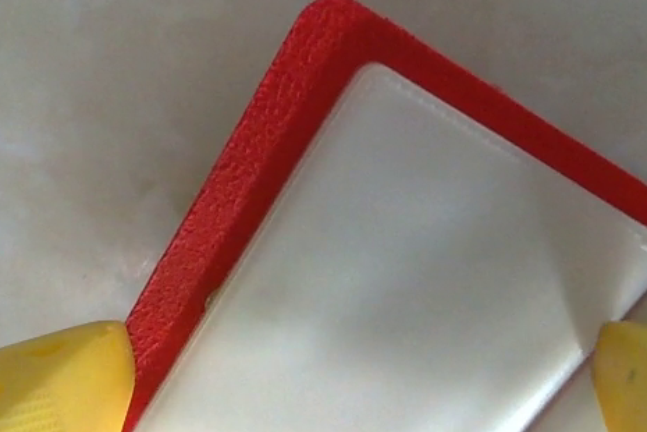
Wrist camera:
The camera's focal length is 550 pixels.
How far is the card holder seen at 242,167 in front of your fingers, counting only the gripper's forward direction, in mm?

8

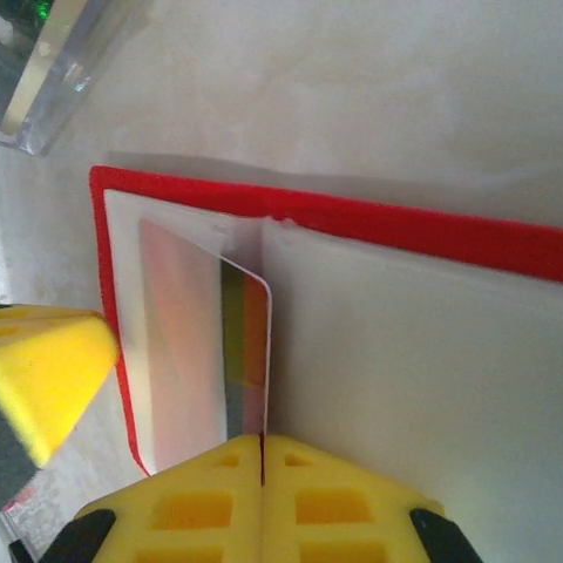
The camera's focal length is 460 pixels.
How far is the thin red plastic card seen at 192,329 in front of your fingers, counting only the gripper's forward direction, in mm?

22

